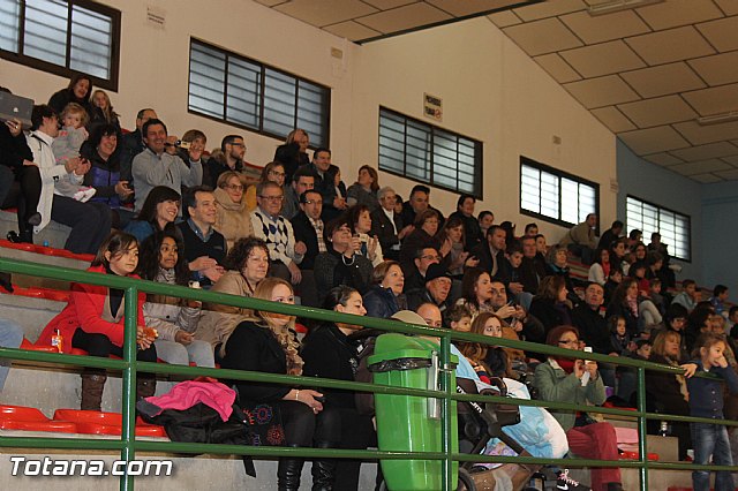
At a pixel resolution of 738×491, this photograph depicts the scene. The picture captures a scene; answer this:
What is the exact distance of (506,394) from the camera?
621 centimetres

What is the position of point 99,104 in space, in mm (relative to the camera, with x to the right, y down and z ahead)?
(-2350, -1233, 10109)

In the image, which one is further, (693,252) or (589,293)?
(693,252)

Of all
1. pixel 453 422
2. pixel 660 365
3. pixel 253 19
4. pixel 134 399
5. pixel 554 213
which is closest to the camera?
pixel 134 399

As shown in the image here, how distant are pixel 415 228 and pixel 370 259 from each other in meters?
1.87

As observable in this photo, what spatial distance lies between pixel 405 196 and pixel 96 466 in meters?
10.7

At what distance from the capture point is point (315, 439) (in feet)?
19.3

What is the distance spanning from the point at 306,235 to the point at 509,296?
3673 millimetres

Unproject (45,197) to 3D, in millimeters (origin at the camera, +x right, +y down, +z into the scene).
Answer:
(-2376, -352, 8508)

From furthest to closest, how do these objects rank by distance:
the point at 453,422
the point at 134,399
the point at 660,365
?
the point at 660,365, the point at 453,422, the point at 134,399

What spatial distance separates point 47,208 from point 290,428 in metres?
3.64

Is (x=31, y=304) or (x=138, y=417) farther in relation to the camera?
(x=31, y=304)

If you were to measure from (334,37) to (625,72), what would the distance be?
17.5ft

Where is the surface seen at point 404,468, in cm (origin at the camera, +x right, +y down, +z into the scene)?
(16, 99, 514)

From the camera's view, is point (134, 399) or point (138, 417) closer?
point (134, 399)

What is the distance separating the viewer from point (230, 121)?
13.0 m

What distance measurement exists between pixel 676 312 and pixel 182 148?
23.5ft

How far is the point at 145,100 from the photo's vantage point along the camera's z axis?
39.0 ft

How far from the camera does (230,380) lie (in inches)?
241

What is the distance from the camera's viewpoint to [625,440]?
31.0 feet

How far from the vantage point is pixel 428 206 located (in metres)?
13.3

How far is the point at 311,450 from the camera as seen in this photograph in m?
4.40

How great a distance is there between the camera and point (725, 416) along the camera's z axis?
1027cm
